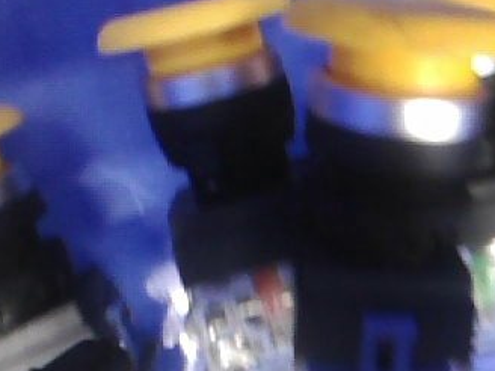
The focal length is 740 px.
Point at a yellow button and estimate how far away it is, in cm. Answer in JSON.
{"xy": [199, 35], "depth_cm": 13.7}
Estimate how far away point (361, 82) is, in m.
0.112
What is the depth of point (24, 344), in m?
0.147
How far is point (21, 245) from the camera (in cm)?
14.8
